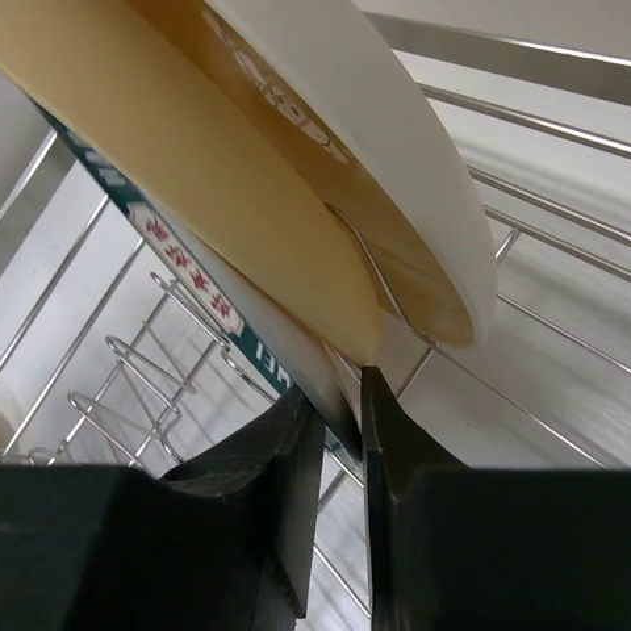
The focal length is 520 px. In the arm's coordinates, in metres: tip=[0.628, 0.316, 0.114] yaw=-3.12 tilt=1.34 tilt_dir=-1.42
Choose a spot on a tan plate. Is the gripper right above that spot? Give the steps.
Tan plate: pixel (167, 118)
Where the gripper would land: (448, 428)
Offset right in the image ≈ 0.022 m (measured in the arm's xy plane; from this camera angle, the point appears left of the landing spot)
Offset up in the image ≈ 0.015 m
Image right, in the arm's axes = (cos(yaw), sin(yaw)) = (cos(-3.12), sin(-3.12)) = (-1.000, -0.022)
Image up, in the arm's axes = (-sin(yaw), cos(yaw)) = (0.022, -1.000)
Move = offset right * image right + offset up * image up = 0.022 * (-1.000, -0.022) + 0.015 * (0.022, -1.000) = (-0.022, -0.015) m
Target = tip + move = (0.628, 0.316) + (-0.022, -0.015) = (0.606, 0.301) m
Distance to move = sqrt((-0.022)^2 + (-0.015)^2) = 0.027 m
Lined up (within 0.02 m)? 0.027 >= 0.02, so no
